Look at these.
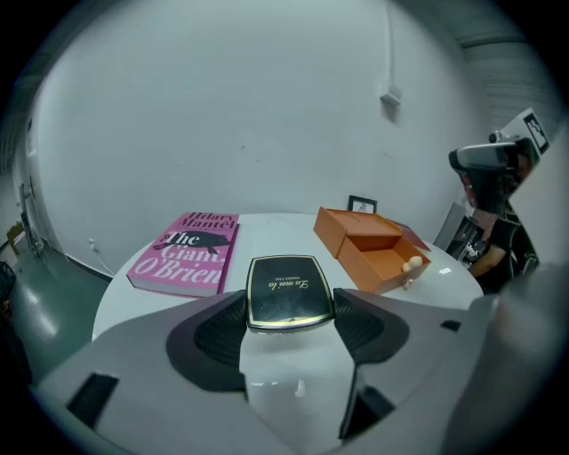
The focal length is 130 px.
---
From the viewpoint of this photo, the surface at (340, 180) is 49.3 centimetres away.
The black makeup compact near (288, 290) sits 8.4 centimetres from the camera.
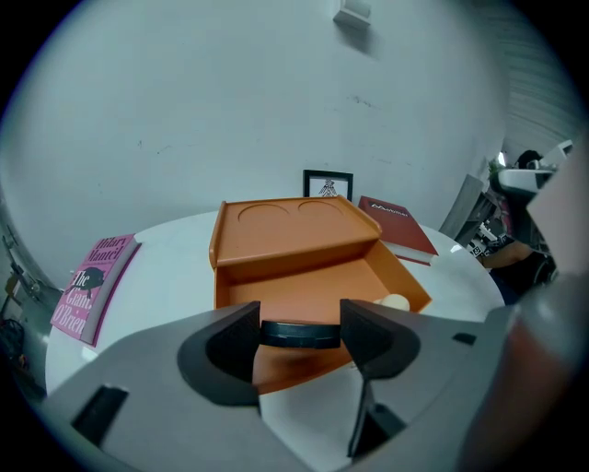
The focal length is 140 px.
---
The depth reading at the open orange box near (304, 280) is 20.1 centimetres.
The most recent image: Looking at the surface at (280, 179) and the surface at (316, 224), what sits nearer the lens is the surface at (316, 224).
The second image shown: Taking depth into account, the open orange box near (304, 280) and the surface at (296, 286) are 1.5 centimetres apart.
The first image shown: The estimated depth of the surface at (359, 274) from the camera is 23.2 centimetres.
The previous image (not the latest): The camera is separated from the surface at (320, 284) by 8.8 centimetres.
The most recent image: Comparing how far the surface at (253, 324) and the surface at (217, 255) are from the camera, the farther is the surface at (217, 255).
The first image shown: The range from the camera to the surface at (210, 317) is 4.8 centimetres.
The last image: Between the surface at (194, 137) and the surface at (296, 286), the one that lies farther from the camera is the surface at (194, 137).
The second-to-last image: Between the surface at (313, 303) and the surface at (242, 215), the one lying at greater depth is the surface at (242, 215).
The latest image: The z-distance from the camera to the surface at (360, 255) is 24.0 centimetres.
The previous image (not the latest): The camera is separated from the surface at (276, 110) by 35.5 centimetres.
